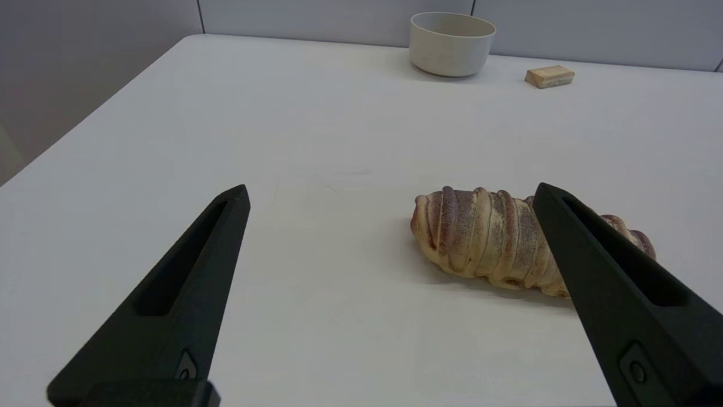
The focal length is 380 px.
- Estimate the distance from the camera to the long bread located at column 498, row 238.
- 224 mm
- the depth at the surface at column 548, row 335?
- 219 mm
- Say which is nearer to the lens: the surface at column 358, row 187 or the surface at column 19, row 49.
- the surface at column 358, row 187
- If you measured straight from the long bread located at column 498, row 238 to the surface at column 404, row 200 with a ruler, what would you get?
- 98 mm
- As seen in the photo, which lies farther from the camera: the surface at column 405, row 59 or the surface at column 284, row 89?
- the surface at column 405, row 59
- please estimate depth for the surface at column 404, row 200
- 307 mm
